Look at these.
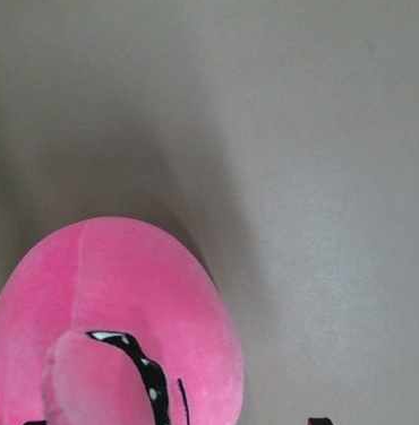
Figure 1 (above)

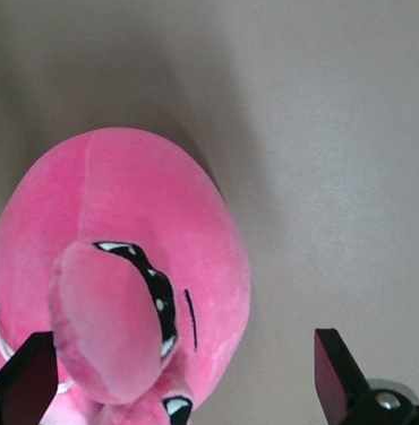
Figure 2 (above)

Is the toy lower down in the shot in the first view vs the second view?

yes

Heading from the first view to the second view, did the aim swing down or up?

down

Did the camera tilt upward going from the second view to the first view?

yes

